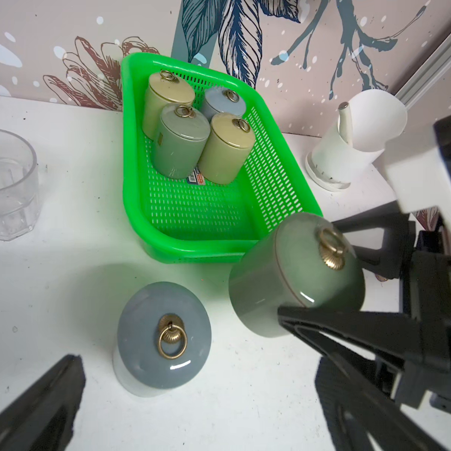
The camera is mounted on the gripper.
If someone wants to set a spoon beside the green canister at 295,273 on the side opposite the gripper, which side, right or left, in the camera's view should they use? right
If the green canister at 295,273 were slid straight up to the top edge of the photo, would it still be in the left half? no
